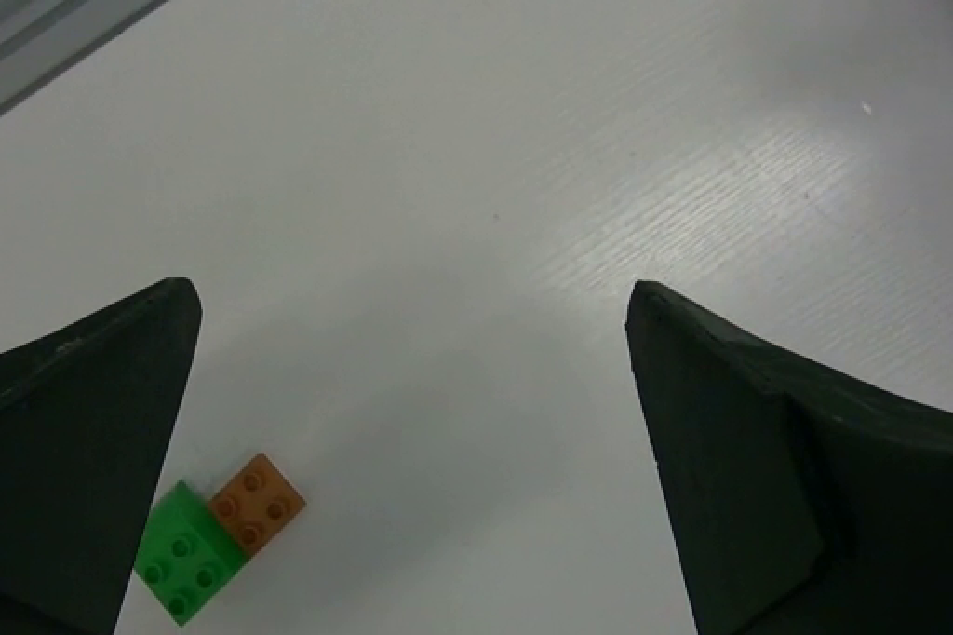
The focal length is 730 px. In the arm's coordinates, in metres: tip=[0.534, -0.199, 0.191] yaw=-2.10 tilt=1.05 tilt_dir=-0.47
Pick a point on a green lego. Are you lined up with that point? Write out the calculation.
Green lego: pixel (187, 553)
Going straight down, the gripper lands at: (469, 314)
Offset right in the image ≈ -0.117 m
Offset up in the image ≈ -0.099 m
Image right, in the arm's axes = (cos(yaw), sin(yaw)) = (cos(-2.10), sin(-2.10)) = (-0.505, -0.863)
Image up, in the arm's axes = (-sin(yaw), cos(yaw)) = (0.863, -0.505)
Move = offset right × image right + offset up × image up = -0.117 × (-0.505, -0.863) + (-0.099) × (0.863, -0.505) = (-0.026, 0.151) m
New position = tip + move = (0.534, -0.199) + (-0.026, 0.151) = (0.508, -0.048) m
Distance to move = √((-0.026)² + 0.151²) = 0.153 m
Lined up (within 0.02 m)? 0.153 ≥ 0.02, so no
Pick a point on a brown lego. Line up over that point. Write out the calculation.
Brown lego: pixel (257, 498)
Going straight down, the gripper lands at: (469, 314)
Offset right in the image ≈ -0.095 m
Offset up in the image ≈ -0.081 m
Image right, in the arm's axes = (cos(yaw), sin(yaw)) = (cos(-2.10), sin(-2.10)) = (-0.505, -0.863)
Image up, in the arm's axes = (-sin(yaw), cos(yaw)) = (0.863, -0.505)
Move = offset right × image right + offset up × image up = -0.095 × (-0.505, -0.863) + (-0.081) × (0.863, -0.505) = (-0.022, 0.123) m
New position = tip + move = (0.534, -0.199) + (-0.022, 0.123) = (0.512, -0.076) m
Distance to move = √((-0.022)² + 0.123²) = 0.125 m
Lined up to begin with (within 0.02 m)? 0.125 ≥ 0.02, so no
